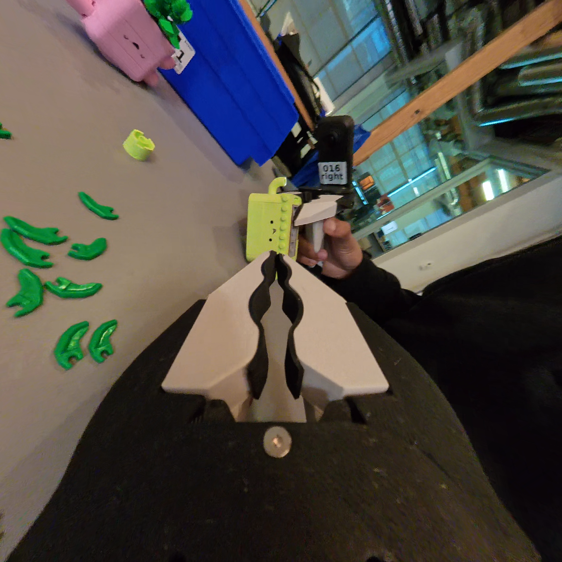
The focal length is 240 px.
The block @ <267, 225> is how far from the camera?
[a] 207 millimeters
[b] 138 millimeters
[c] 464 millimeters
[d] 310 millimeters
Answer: a
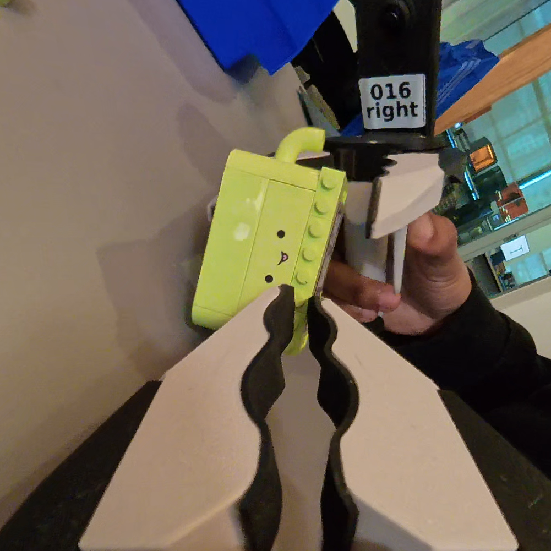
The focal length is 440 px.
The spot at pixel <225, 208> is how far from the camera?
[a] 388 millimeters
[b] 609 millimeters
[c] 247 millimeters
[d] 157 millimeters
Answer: d
